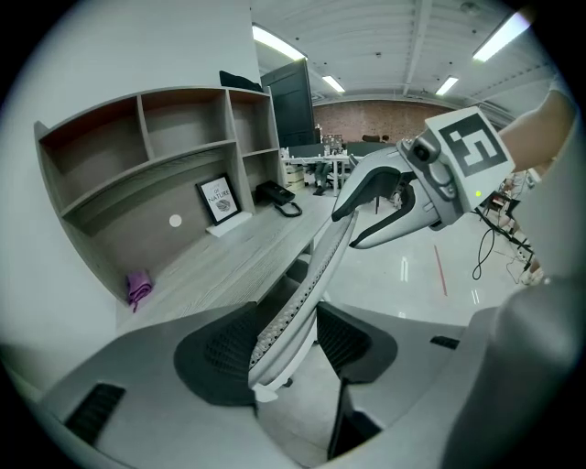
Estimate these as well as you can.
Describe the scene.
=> A desk with a shelf hutch stands against a pale wall in an office-like room, with a framed picture, a dark phone and a crumpled purple cloth on it. In front of it, a long pale object with a textured strip is between the dark gripper pads, and a second white and black gripper reaches in from the right. More tables and a brick wall are visible in the background.
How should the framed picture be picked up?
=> Grip it gently by the edges of its frame, avoiding pressure on the front.
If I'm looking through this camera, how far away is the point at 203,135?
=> 44.3 centimeters
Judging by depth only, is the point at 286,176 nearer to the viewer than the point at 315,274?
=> no
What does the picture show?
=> A wide-angle view of two grippers at a long pale object beside a desk with shelves in a bright indoor workspace.
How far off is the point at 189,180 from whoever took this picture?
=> 46.7 centimeters
